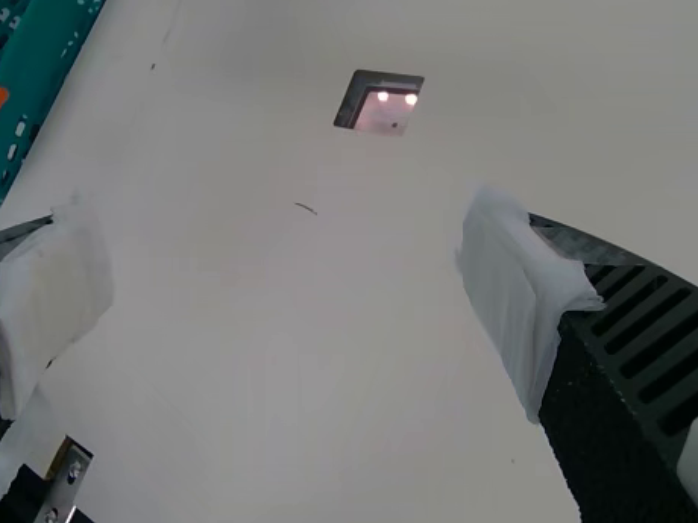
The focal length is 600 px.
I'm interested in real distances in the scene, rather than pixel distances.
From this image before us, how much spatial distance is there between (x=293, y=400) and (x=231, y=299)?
0.095 m

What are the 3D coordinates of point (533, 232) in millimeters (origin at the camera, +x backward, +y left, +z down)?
(-103, -31, -5)

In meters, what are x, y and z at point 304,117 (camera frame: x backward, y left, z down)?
(-0.472, 0.036, -0.116)

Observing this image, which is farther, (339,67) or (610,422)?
(339,67)

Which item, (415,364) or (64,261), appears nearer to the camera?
(64,261)

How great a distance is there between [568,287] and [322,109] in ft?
1.313

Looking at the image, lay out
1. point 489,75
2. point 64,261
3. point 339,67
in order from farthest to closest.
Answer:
point 339,67
point 489,75
point 64,261

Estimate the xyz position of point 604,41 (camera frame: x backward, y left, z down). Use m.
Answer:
(-0.385, -0.165, -0.142)

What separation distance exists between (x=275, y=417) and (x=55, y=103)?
1.460 ft

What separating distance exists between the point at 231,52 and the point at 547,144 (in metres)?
0.298

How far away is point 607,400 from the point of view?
0.256 feet

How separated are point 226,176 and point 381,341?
0.198 meters

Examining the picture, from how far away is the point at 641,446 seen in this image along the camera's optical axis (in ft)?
0.235

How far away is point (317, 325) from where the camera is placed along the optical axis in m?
0.417

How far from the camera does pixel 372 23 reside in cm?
46.9

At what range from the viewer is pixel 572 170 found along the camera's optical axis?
37.2 centimetres

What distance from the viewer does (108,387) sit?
483mm

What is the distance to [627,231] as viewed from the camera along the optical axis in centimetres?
35.0

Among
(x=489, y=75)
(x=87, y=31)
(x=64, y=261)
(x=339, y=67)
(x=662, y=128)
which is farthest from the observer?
(x=87, y=31)

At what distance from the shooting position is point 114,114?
577mm

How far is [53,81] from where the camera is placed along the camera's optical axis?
0.627 meters

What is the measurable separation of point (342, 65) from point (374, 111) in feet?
0.182

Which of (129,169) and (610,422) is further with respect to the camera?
(129,169)
